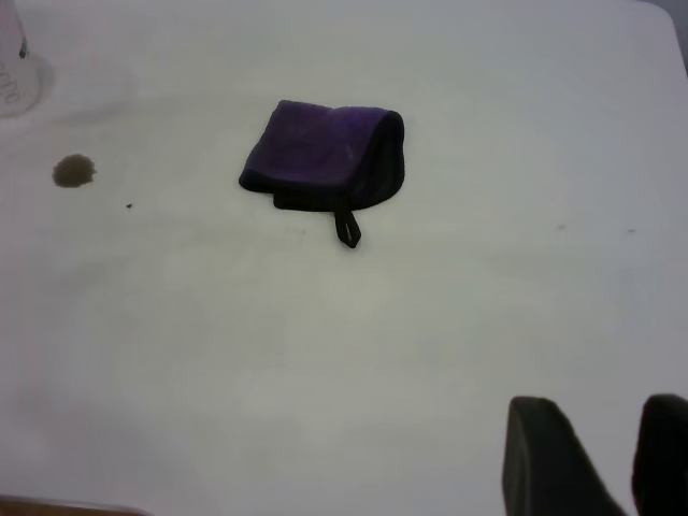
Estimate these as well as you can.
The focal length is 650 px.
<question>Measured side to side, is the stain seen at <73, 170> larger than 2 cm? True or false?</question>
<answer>true</answer>
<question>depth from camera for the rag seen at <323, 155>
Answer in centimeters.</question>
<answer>I'd estimate 58.1 cm.</answer>
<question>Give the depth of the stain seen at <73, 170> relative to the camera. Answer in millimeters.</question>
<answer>Close to 584 mm.</answer>
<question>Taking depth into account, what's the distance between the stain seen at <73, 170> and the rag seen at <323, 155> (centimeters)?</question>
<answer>Straight line: 22.1 cm.</answer>
